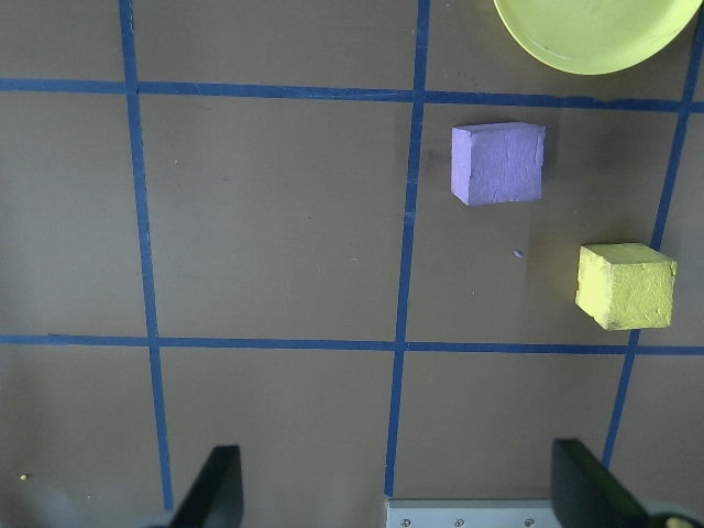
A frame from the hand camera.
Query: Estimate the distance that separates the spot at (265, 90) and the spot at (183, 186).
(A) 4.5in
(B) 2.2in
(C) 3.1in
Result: A
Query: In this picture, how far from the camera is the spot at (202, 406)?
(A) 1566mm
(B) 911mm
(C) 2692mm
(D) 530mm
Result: D
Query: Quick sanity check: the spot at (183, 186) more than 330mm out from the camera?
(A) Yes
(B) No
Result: A
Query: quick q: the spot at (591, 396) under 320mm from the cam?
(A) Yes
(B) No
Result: B
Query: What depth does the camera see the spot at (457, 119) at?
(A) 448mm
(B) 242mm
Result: A
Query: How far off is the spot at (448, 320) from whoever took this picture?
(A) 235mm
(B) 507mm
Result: B
